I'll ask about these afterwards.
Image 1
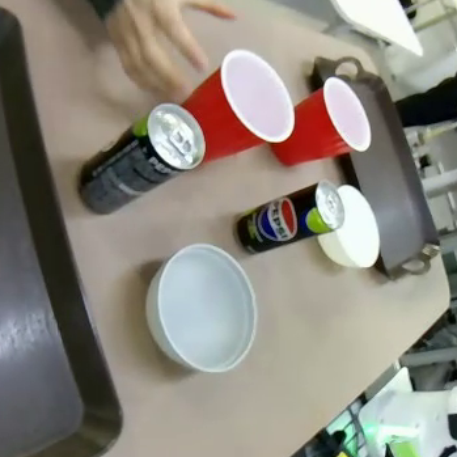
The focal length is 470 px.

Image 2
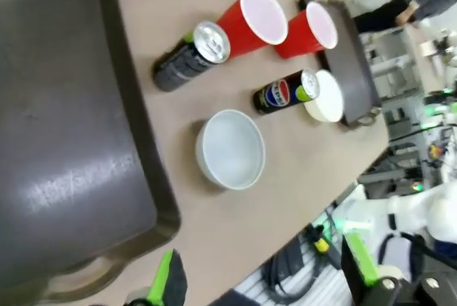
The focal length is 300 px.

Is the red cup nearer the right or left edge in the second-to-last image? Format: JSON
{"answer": "right"}
